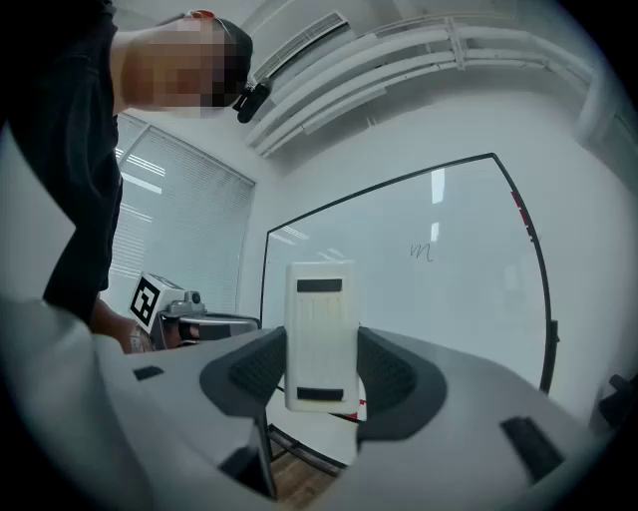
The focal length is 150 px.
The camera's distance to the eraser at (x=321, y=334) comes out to 10.3 cm.
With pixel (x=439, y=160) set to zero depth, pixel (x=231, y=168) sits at 44.4 cm.
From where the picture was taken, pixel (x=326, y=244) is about 65.5 cm away.
